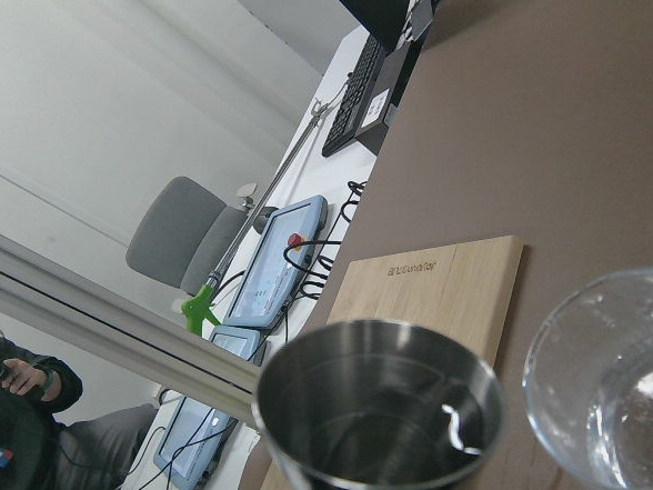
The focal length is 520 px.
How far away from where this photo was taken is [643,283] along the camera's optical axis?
148mm

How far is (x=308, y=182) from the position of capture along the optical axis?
4.066 feet

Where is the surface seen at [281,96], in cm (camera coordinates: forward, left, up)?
(255.5, 22.2, 73.4)

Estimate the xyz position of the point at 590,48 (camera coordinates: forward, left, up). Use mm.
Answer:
(533, -272, 202)

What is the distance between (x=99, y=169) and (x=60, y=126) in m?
0.246

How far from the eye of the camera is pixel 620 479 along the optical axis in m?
0.152

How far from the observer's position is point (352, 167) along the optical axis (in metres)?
1.081

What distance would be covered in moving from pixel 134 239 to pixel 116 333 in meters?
1.643

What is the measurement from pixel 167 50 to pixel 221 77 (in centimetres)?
27.7

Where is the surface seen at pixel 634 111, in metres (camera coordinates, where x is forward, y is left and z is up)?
(0.442, -0.264, 0.114)

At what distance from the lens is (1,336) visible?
115.5 centimetres

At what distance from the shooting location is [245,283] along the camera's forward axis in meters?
1.136

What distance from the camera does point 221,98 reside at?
2634 millimetres

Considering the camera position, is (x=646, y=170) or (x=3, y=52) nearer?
(x=646, y=170)

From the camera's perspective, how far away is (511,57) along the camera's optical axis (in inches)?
25.21

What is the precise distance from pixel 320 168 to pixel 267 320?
42.9 cm

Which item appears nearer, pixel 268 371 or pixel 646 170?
pixel 268 371

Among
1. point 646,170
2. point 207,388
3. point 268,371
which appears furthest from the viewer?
point 207,388

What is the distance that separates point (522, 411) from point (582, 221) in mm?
163

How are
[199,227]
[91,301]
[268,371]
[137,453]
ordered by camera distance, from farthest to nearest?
[199,227]
[137,453]
[91,301]
[268,371]

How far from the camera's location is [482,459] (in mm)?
199

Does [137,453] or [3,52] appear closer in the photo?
[137,453]

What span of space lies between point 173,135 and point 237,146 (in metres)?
0.343
